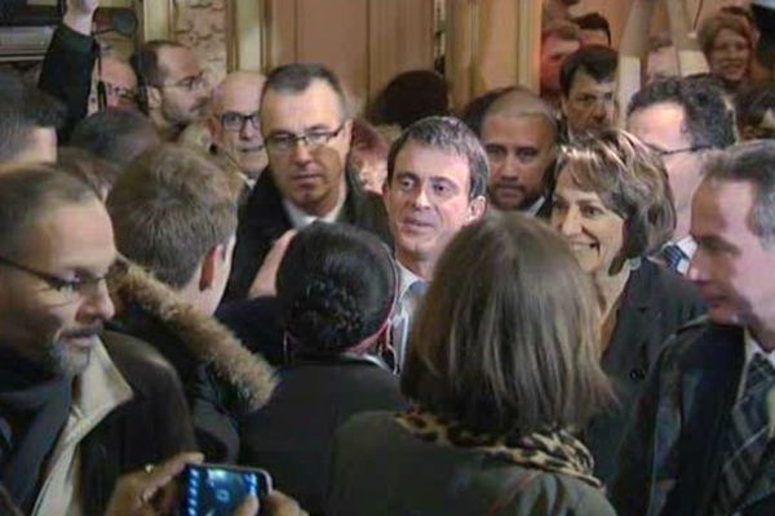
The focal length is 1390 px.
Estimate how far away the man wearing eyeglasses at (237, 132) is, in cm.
375.6
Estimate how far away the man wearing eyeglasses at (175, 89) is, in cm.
455.1
